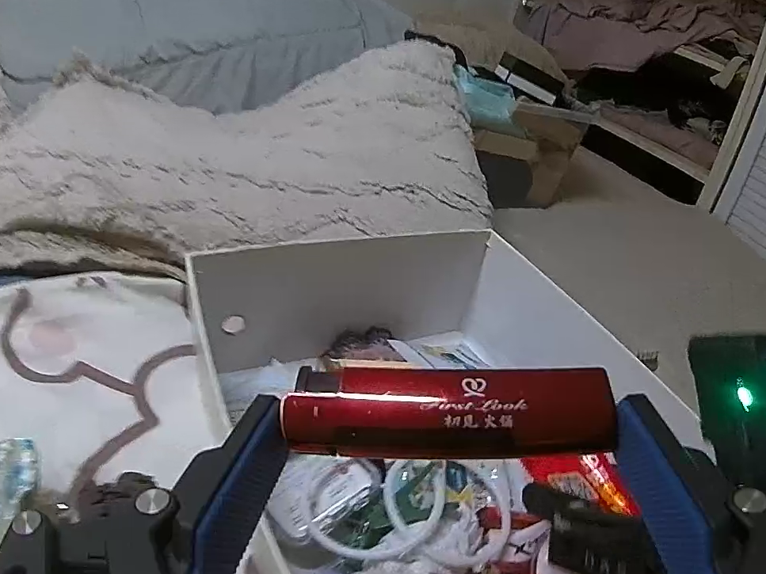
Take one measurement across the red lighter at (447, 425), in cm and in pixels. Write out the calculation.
True size ≈ 2.1 cm
Opposite edges: (447, 370), (447, 458)
Apparent size = 458 − 370 = 88 px
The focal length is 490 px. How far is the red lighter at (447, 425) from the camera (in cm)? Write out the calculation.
Distance from the camera = focal length × true size / apparent size = 490 × 2.1 / 88 = 11.7 cm
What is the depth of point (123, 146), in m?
0.456
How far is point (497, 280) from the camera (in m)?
0.436
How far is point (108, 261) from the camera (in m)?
0.365
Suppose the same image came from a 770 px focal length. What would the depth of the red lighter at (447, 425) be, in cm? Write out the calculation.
Distance from the camera = focal length × true size / apparent size = 770 × 2.1 / 88 = 18.4 cm
